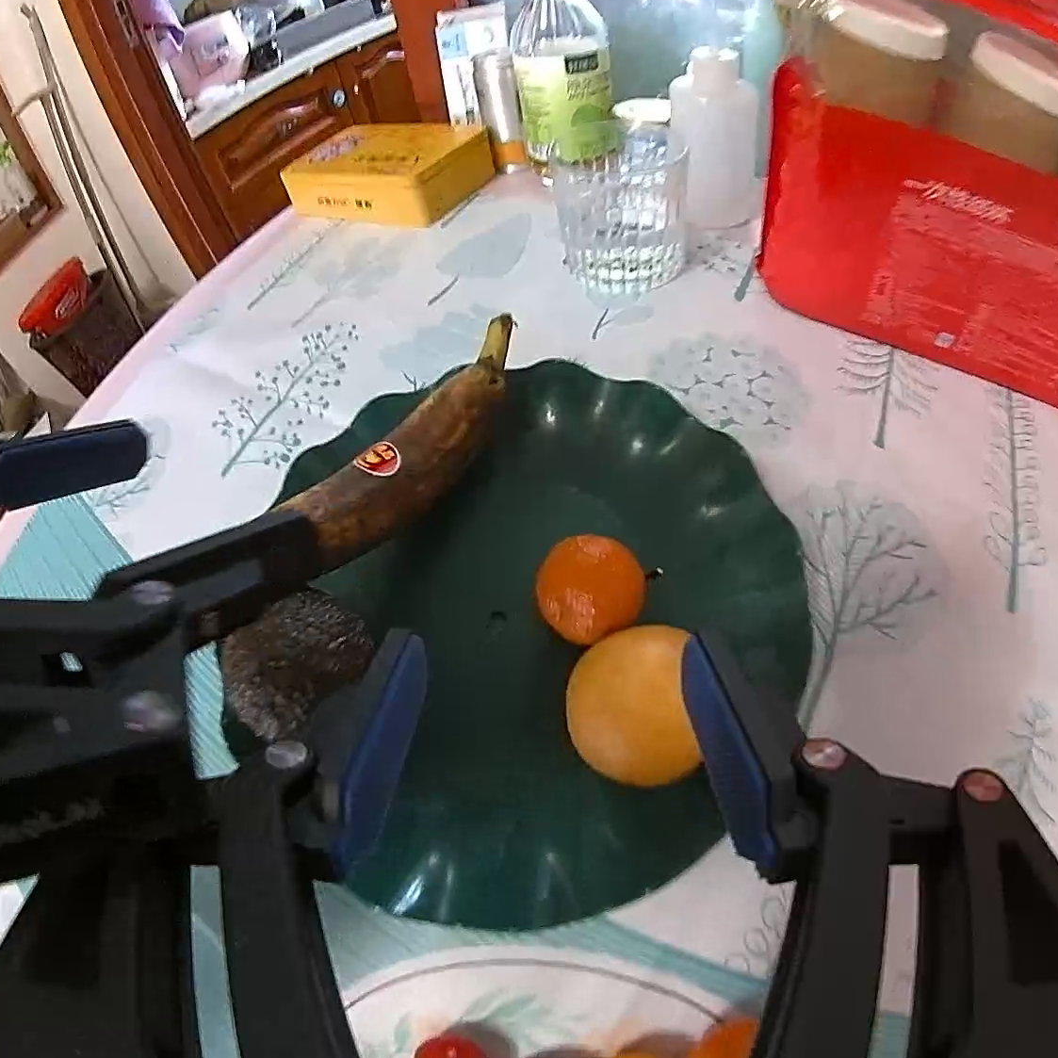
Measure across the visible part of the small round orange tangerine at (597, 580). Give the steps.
True size ≈ 3.8 cm
Edges: (540, 610), (637, 561)
Apparent size = √((637 − 540)² + (610 − 561)²) = 109 px
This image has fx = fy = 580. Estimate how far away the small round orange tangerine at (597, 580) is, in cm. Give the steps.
Distance from the camera = focal length × true size ÷ apparent size = 580 × 3.8 ÷ 109 = 20.2 cm
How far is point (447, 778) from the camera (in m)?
0.194
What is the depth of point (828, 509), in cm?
24.0
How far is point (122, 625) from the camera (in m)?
0.068
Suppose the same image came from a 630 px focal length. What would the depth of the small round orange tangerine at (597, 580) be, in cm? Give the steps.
Distance from the camera = focal length × true size ÷ apparent size = 630 × 3.8 ÷ 109 = 22.0 cm
